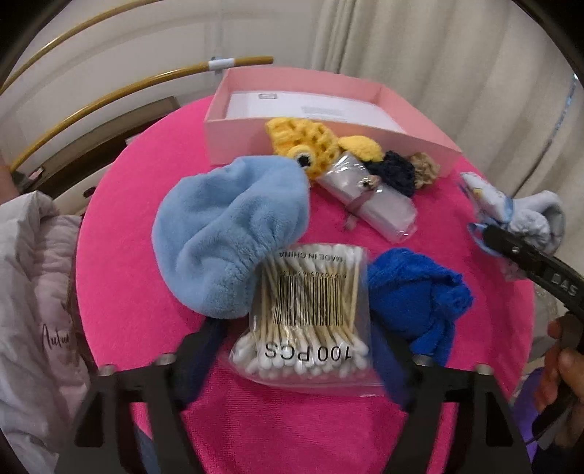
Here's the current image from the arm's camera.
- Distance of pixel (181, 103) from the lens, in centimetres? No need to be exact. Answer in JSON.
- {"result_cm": 108}
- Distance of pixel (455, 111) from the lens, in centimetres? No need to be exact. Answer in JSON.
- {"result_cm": 71}
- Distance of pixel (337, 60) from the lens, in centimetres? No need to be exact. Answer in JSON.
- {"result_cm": 108}
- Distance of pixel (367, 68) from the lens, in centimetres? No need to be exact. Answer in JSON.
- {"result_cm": 98}
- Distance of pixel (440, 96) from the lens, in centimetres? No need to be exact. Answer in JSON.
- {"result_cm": 75}
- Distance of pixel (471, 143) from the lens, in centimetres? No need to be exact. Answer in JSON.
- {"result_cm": 74}
